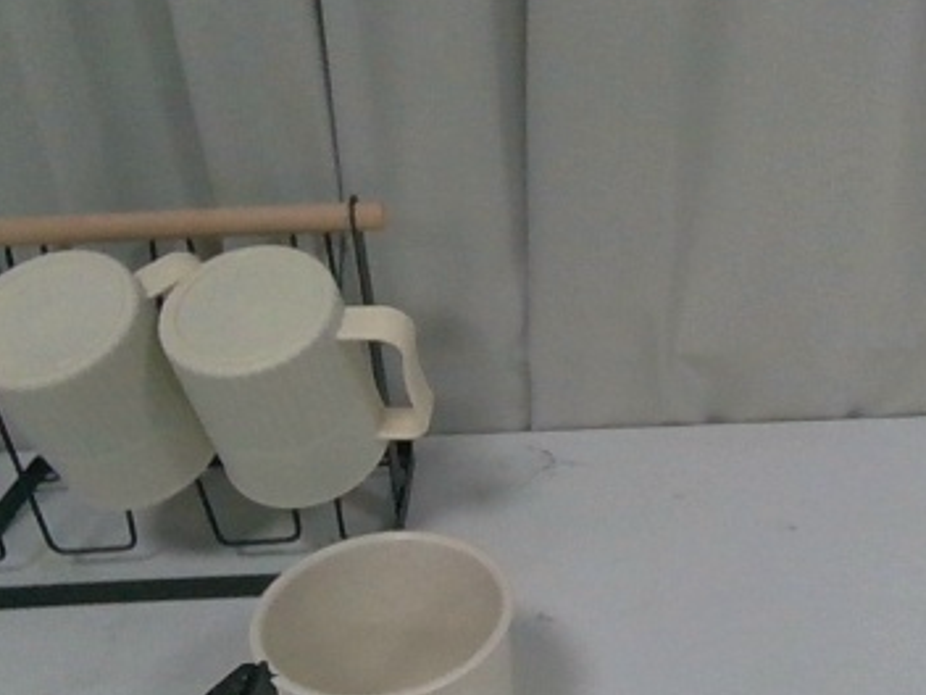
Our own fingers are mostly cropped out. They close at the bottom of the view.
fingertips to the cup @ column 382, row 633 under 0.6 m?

Yes.

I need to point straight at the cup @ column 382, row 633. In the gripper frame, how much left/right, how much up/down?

Left by 0.090 m, down by 0.225 m.

